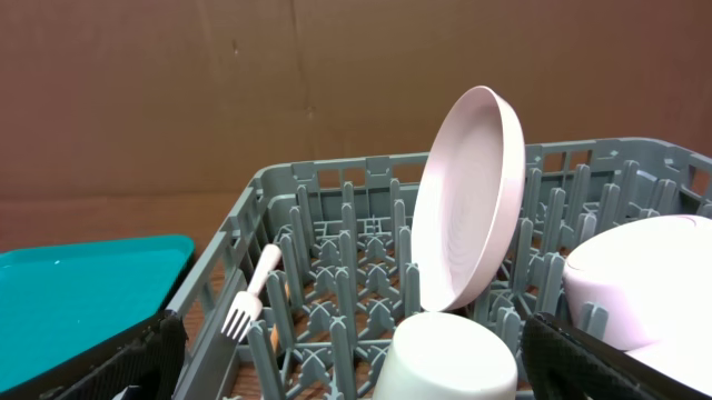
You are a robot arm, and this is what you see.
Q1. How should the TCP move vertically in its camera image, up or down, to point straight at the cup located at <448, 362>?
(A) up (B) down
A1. (B)

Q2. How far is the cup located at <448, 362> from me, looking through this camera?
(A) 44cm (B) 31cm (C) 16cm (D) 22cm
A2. (C)

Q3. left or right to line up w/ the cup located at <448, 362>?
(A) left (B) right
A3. (B)

